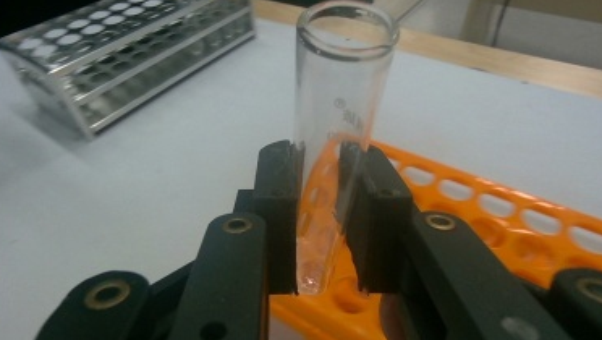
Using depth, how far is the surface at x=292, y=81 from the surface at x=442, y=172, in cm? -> 21.4 cm.
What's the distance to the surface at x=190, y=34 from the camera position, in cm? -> 37.2 cm.
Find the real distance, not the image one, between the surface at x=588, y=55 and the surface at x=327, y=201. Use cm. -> 220.5 cm.
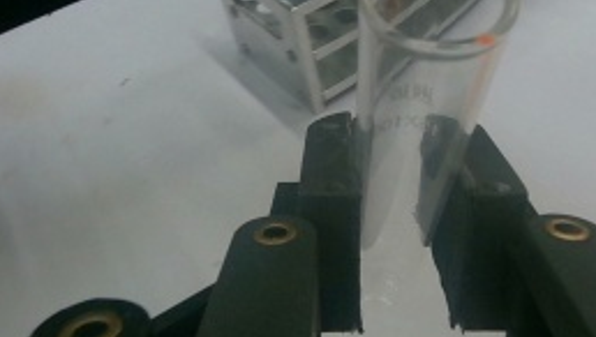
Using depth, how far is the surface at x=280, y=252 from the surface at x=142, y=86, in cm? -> 31.7 cm.
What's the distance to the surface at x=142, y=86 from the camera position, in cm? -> 36.1 cm.
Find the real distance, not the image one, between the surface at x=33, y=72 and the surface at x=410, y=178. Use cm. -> 39.6 cm.
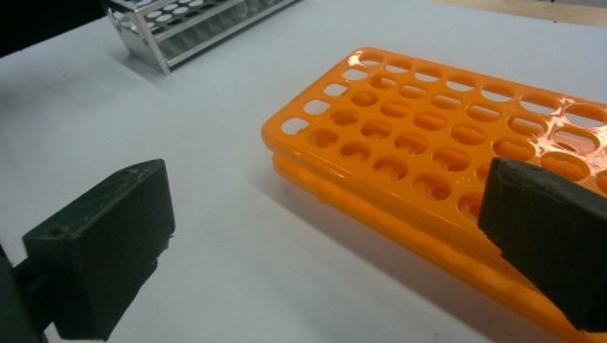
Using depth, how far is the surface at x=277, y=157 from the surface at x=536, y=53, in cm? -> 27.5 cm.
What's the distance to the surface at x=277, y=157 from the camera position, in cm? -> 20.9 cm.
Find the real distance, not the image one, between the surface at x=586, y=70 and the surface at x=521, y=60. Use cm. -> 4.8 cm.
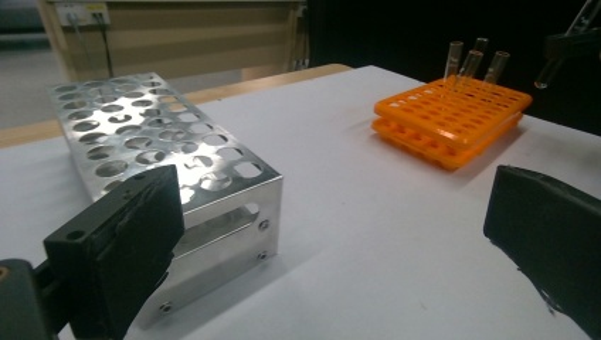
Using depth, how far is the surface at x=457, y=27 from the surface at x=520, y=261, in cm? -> 124.1 cm.
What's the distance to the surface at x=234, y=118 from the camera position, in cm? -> 43.0 cm.
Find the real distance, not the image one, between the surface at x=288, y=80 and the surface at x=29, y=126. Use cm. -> 43.7 cm.
